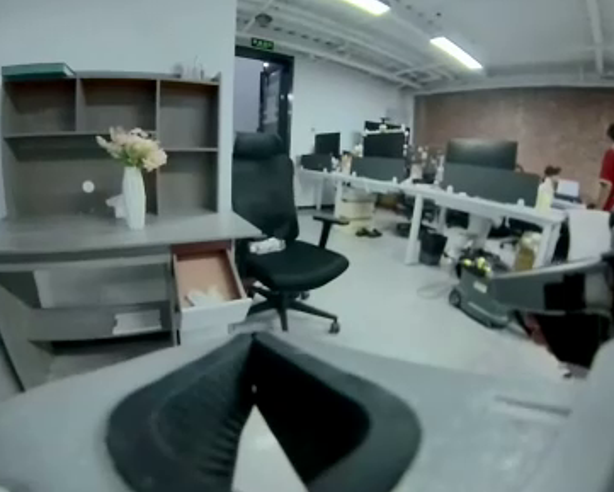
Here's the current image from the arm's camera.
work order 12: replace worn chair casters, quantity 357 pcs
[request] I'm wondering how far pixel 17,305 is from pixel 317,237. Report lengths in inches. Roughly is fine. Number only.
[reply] 111
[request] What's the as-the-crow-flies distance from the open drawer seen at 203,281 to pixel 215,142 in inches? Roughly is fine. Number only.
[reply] 23
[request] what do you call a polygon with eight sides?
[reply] an octagon
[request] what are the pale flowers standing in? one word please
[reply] vase
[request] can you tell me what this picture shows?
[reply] it's an office with a grey desk and shelves on the left, a black swivel chair, and rows of white desks with monitors further back.
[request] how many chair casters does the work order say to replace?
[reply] it says to replace 357 pcs.
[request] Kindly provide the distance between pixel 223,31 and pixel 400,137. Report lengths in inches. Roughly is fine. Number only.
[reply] 79
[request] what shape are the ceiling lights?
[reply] they're long, thin rectangles.
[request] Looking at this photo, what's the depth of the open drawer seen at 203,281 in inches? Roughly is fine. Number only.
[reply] 31
